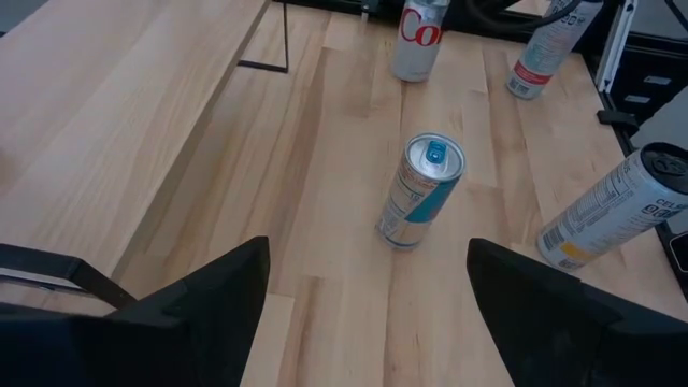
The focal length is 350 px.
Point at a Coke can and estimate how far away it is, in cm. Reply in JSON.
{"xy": [419, 38], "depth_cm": 48.5}
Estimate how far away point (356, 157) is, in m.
0.46
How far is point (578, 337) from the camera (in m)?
0.06
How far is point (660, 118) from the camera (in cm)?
69.6
